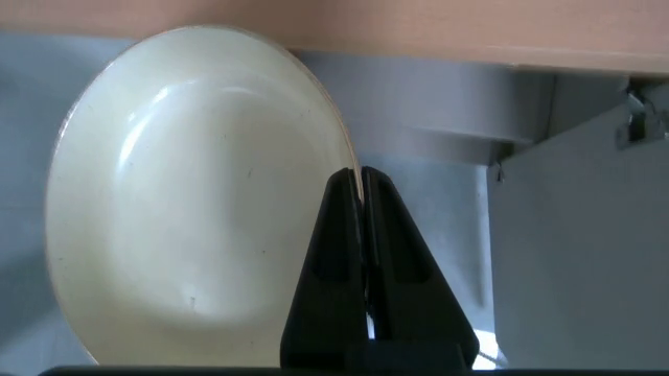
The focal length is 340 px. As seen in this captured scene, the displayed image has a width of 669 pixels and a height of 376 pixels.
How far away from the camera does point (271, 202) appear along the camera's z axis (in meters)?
0.164

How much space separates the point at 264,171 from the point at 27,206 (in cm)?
60.0

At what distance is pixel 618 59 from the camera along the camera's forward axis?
15.6 centimetres

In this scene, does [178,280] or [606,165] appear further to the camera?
[606,165]

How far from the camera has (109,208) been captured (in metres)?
0.176

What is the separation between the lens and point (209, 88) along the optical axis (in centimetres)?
16.7

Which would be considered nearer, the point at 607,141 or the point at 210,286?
the point at 210,286

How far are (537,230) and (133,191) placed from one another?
1.525 ft

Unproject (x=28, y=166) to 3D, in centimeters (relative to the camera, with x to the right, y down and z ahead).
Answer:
(-47.7, -3.2, 53.0)

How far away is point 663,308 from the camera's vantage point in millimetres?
228

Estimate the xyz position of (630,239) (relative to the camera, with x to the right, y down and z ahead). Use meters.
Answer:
(0.230, 0.041, 0.260)

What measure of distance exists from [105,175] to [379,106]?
1.359 feet

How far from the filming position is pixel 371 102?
52.7 centimetres

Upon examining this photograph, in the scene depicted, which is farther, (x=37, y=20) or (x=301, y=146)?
(x=37, y=20)

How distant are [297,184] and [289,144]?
0.062 feet

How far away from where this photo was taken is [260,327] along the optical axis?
0.161 meters

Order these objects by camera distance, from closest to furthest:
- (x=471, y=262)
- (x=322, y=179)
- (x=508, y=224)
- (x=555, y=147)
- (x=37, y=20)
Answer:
(x=322, y=179) → (x=37, y=20) → (x=555, y=147) → (x=508, y=224) → (x=471, y=262)

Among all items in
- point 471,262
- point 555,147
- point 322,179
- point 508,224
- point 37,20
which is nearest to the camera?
point 322,179

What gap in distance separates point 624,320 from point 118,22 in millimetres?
426

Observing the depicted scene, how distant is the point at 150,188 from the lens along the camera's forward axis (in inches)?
7.00

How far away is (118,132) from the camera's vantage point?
0.568 ft

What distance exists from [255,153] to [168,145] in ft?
0.159

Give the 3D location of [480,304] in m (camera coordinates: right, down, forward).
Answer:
(0.384, 0.306, 0.884)
